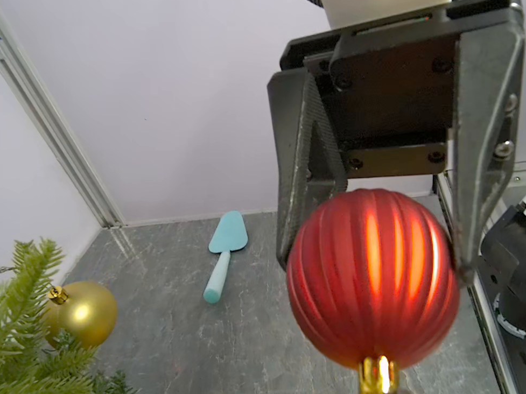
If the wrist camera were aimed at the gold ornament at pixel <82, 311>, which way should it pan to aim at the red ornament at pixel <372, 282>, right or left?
right
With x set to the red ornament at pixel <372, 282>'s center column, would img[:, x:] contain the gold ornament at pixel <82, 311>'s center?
no
